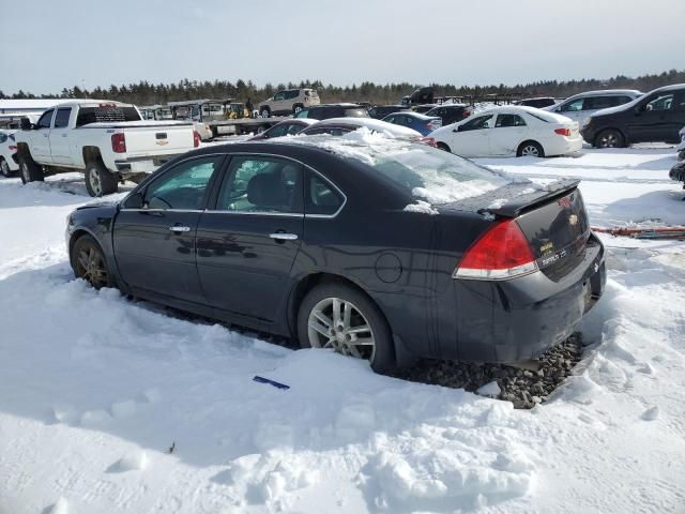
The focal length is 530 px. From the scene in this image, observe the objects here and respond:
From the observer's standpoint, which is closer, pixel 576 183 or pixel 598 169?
pixel 576 183

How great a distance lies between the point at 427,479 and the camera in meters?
2.39

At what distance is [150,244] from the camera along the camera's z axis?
4.50 meters

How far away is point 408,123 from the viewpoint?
63.0ft

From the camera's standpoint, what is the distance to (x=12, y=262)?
654 cm

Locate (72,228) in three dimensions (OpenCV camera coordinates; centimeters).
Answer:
(-271, -28, 536)

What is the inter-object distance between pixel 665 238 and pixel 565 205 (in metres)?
3.36

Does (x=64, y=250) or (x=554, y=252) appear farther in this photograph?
(x=64, y=250)

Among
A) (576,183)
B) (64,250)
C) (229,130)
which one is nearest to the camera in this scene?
(576,183)

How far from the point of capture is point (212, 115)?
32.1 m

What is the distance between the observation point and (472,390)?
330 centimetres

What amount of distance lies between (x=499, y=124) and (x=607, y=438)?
1283 cm

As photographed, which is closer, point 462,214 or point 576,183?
point 462,214

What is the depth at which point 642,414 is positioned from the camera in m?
2.82

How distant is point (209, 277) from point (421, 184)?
5.75 ft

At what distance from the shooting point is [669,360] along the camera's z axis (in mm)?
3324

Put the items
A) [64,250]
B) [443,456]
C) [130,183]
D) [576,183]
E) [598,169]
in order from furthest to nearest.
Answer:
[130,183], [598,169], [64,250], [576,183], [443,456]

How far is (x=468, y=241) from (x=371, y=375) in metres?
1.01

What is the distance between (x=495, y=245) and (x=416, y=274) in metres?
0.46

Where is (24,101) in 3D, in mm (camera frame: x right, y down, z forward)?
(-29428, -14392, 49344)

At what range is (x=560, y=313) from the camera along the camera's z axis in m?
3.01

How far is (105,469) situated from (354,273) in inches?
66.6

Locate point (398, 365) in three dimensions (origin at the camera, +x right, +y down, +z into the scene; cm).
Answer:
(34, 66, 327)
